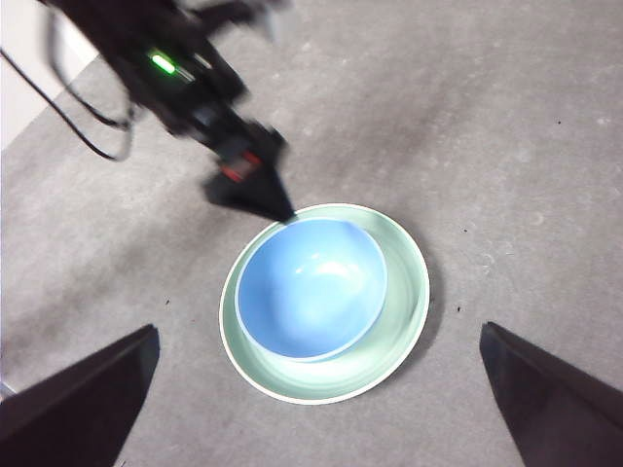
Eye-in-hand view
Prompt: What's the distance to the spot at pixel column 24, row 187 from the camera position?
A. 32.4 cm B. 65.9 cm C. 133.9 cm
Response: B. 65.9 cm

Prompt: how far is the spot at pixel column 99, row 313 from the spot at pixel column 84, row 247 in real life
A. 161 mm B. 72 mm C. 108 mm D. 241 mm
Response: C. 108 mm

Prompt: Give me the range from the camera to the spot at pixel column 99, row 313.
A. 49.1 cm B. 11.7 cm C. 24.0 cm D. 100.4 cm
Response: A. 49.1 cm

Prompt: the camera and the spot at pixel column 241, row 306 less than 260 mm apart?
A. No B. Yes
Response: A. No

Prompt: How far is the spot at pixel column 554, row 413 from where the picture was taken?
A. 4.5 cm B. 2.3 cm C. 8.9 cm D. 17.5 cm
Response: C. 8.9 cm

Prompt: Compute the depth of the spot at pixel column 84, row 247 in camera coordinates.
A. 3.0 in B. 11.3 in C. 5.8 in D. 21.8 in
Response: D. 21.8 in

